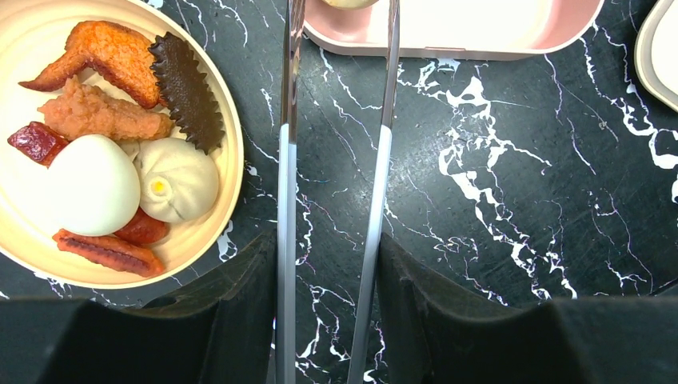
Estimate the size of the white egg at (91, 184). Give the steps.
Physical span: about 5.7 cm
Opposite edges: (77, 138), (108, 234)
Apparent span = sqrt((108 - 77)^2 + (234 - 138)^2) = 101 px
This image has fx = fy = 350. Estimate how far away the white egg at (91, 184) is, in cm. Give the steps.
Depth = focal length * physical span / apparent span = 350 * 5.7 / 101 = 19.8 cm
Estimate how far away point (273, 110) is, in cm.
25.1
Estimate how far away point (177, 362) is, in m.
0.055
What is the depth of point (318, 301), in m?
0.289
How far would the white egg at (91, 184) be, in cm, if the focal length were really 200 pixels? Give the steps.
Depth = focal length * physical span / apparent span = 200 * 5.7 / 101 = 11.3 cm
